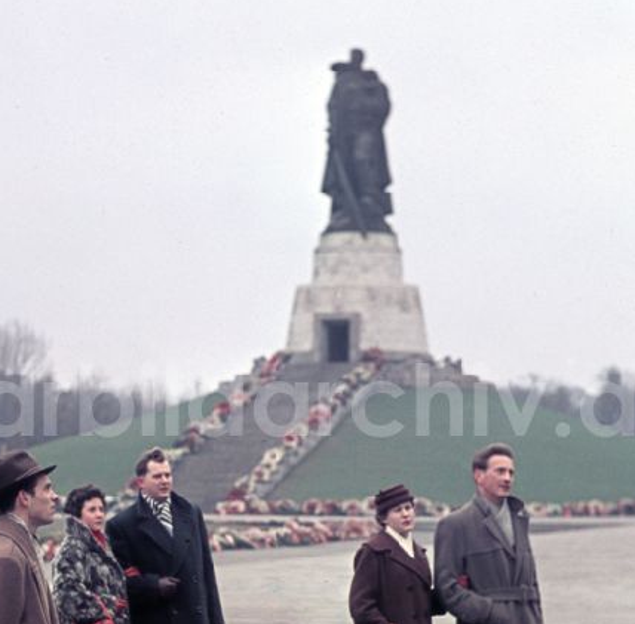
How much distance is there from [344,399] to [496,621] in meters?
42.0

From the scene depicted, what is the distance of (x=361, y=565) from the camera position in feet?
28.2

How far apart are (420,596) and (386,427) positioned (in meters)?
39.7

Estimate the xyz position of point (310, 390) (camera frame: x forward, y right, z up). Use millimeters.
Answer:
(51038, -180, -2125)

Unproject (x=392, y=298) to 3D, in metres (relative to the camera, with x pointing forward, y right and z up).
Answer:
(54.31, 2.15, 0.37)

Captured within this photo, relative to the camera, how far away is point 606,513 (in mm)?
43343

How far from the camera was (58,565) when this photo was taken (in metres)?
8.87

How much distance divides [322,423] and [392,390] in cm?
380

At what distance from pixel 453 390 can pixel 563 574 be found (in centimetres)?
2704

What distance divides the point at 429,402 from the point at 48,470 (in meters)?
44.0

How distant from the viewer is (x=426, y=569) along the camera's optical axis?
8678 mm

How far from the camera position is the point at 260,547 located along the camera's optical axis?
3256 centimetres

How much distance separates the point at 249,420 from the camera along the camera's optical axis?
164 ft

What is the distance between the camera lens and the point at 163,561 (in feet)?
30.6

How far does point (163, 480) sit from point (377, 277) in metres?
45.2

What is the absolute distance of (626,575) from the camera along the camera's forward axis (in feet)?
81.8

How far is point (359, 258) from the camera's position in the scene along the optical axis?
2144 inches

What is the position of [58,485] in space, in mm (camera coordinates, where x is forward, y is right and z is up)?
(46642, -6395, -4289)
